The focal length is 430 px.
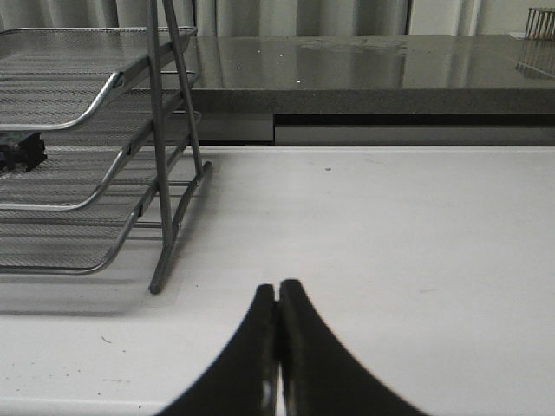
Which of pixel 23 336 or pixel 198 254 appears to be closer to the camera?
pixel 23 336

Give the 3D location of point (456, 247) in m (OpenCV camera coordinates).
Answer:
(0.188, 0.051, 0.444)

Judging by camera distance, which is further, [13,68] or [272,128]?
[272,128]

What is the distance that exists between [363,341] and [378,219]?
18.9 cm

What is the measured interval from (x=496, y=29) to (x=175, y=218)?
1.087 metres

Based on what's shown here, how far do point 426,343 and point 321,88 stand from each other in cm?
42.6

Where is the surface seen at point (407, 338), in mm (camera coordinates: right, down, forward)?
(104, 110, 337)

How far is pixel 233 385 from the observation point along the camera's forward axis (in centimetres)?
6.9

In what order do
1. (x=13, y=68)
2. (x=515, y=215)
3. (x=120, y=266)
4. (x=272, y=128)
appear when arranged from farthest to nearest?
1. (x=272, y=128)
2. (x=13, y=68)
3. (x=515, y=215)
4. (x=120, y=266)

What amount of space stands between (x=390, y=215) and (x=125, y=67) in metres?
0.327

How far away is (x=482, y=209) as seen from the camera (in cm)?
51.2

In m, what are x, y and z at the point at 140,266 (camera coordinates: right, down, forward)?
(-0.132, 0.067, 0.422)

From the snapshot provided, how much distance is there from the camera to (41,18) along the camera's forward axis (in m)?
1.172

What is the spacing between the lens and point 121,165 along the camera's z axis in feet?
1.121

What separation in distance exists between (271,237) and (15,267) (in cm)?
23.7

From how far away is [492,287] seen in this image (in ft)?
1.275

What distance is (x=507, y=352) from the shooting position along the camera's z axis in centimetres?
32.4

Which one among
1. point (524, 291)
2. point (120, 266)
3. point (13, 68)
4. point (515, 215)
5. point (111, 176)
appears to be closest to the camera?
point (111, 176)

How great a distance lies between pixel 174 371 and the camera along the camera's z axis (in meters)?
0.313

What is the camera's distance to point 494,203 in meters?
0.524

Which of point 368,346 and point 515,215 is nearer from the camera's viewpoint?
point 368,346

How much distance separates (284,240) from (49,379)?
243mm

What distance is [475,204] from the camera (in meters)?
0.523
